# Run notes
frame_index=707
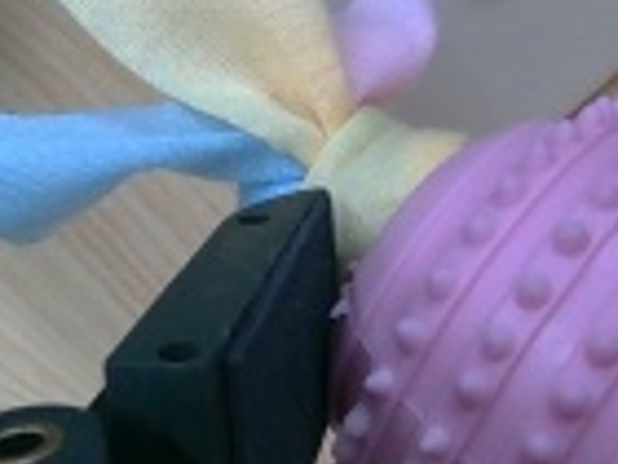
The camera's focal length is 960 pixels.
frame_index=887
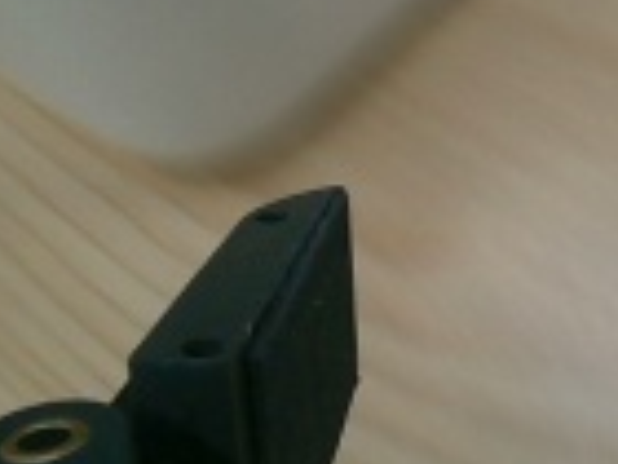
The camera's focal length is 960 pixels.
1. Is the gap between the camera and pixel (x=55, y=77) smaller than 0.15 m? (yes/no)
no
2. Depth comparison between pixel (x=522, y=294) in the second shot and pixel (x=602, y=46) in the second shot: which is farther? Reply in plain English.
My answer is pixel (x=602, y=46) in the second shot.
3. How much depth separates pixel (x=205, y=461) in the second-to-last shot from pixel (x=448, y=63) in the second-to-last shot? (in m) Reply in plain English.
by 0.156 m
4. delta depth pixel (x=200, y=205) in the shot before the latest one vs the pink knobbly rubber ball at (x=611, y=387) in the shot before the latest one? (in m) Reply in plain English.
Depth difference is 0.232 m.
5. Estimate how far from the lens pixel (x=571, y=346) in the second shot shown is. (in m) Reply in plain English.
0.193 m.
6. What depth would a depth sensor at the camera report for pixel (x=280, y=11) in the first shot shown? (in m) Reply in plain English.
Approximately 0.109 m.
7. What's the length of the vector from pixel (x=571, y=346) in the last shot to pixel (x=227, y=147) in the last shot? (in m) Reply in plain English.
Just about 0.088 m.
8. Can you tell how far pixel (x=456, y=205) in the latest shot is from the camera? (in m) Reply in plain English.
That's 0.218 m.
